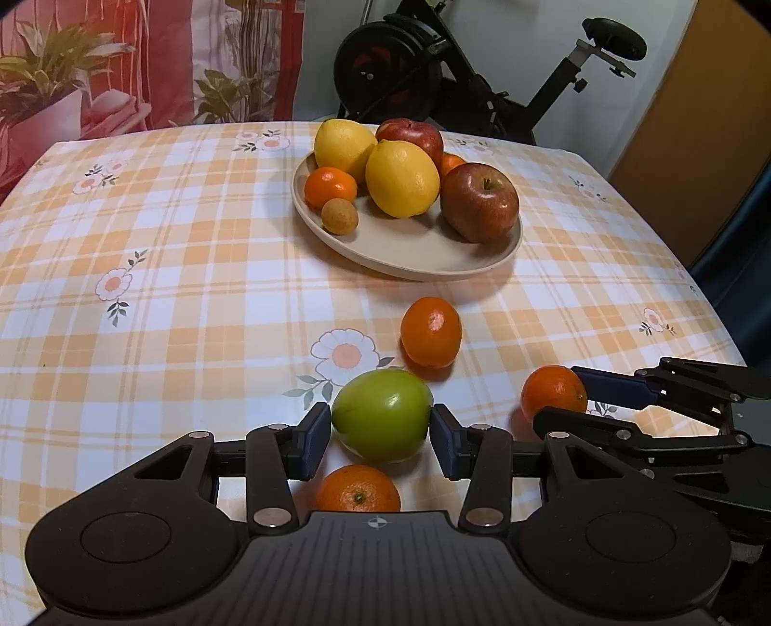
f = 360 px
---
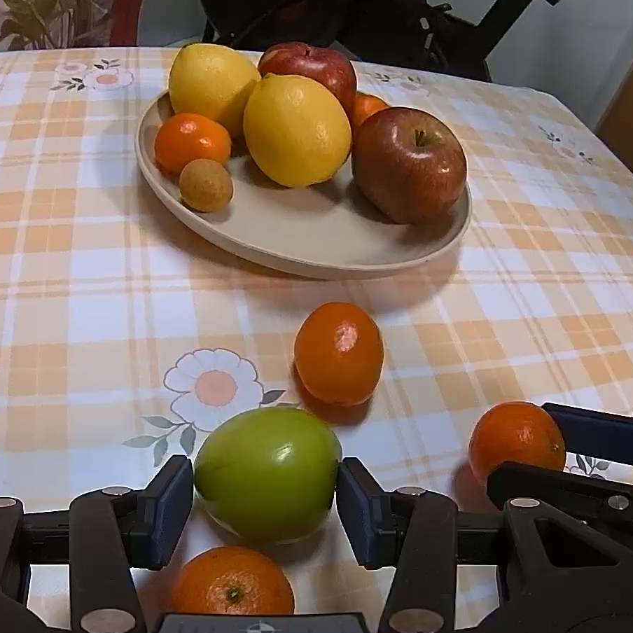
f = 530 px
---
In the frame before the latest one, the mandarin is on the right.
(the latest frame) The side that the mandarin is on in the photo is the right.
